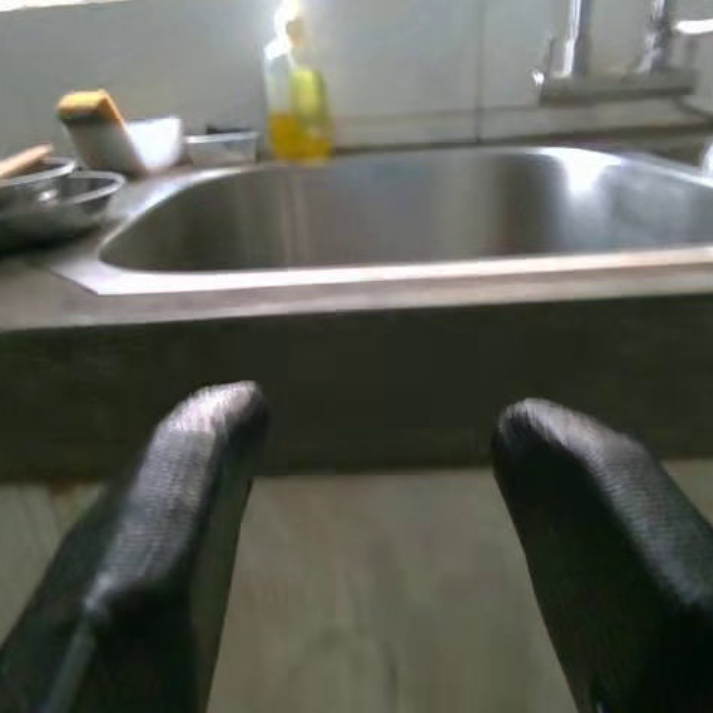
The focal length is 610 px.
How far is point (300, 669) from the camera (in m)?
0.386
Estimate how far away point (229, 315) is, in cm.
25.9
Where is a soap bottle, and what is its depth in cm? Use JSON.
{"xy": [300, 127], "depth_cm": 70.2}
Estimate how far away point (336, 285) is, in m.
0.284
